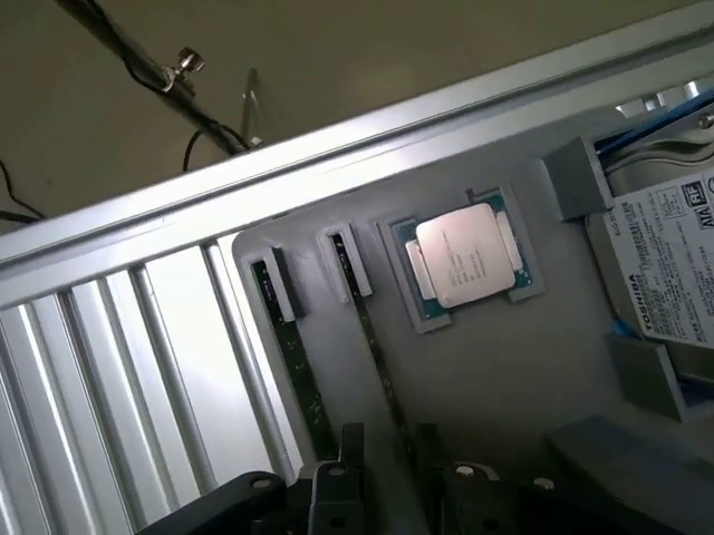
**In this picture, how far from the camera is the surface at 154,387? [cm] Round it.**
23cm

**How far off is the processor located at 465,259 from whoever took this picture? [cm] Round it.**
20cm

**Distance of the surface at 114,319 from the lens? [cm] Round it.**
23cm

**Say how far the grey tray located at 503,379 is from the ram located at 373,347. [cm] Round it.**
7cm

